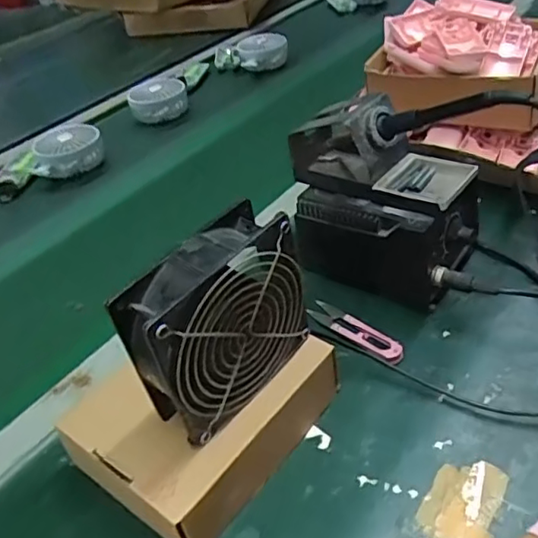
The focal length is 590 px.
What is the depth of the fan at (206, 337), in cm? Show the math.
Endpoints: (135, 370), (295, 242)
True span ~ 13.7 cm
Apparent span = sqrt((295 - 135)**2 + (370 - 242)**2) = 205 px
Distance from the camera = focal length * true span / apparent span = 590 * 13.7 / 205 = 39.4 cm
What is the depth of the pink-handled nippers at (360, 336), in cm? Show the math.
Endpoints: (307, 309), (402, 359)
True span ~ 9.5 cm
Apparent span = sqrt((402 - 307)**2 + (359 - 309)**2) = 107 px
Distance from the camera = focal length * true span / apparent span = 590 * 9.5 / 107 = 52.4 cm
